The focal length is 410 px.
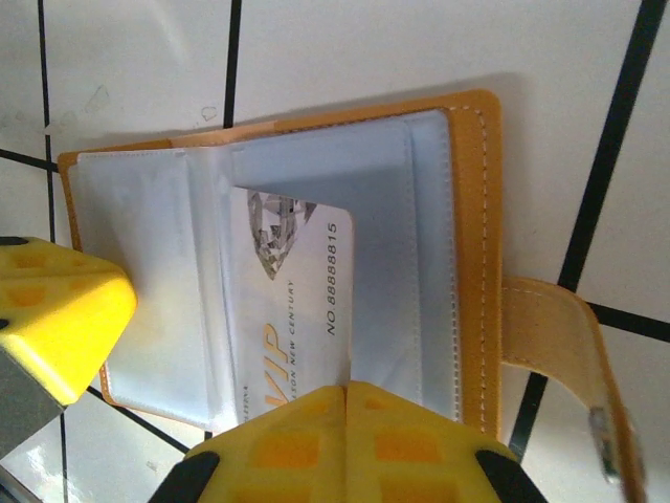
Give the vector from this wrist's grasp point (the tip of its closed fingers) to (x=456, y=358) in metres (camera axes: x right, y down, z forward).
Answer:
(0.027, -0.010, 0.005)

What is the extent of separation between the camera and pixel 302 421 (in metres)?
0.073

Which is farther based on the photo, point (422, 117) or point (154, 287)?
point (154, 287)

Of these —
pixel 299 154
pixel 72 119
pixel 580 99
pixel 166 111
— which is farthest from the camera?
pixel 72 119

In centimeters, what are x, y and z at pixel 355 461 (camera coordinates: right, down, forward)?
(0.3, 3.0, 6.0)

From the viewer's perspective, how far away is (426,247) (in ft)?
0.313

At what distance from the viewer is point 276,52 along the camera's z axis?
11.3 cm

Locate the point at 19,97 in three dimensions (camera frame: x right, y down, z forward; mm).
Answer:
(-137, -68, 177)

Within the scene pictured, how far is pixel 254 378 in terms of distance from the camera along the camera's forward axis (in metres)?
0.123

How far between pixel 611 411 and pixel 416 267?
5.1 centimetres

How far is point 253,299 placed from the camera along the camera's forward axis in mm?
118

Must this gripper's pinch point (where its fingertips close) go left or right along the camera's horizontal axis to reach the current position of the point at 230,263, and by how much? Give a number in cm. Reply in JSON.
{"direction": "left", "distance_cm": 3.3}

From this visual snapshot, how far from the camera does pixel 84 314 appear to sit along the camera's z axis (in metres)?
0.125

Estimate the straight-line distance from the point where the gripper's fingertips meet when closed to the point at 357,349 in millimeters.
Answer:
19

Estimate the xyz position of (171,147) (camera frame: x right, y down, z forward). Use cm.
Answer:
(-5.5, -3.6, 13.8)

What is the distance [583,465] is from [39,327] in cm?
14.2

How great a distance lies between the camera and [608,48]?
0.078 metres

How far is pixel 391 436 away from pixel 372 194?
0.178ft

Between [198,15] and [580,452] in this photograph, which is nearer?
[580,452]

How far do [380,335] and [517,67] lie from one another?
0.224ft

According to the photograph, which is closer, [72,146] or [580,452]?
[580,452]

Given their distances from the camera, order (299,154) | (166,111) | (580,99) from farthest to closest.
(166,111) → (299,154) → (580,99)

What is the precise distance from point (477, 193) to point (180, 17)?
106mm

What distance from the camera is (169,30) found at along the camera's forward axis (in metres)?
0.130

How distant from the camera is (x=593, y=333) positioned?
0.086 meters

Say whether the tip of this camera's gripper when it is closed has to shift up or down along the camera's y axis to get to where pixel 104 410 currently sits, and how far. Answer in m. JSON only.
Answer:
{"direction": "down", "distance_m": 0.037}

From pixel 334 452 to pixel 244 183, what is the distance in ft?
0.257
